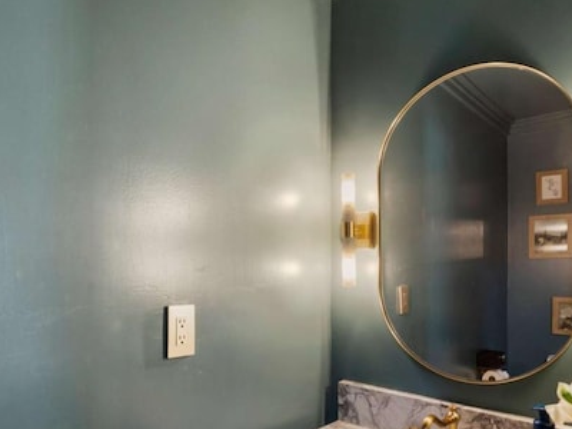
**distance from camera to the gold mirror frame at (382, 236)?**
approx. 1.40 meters

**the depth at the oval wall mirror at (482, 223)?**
approx. 1.22 meters

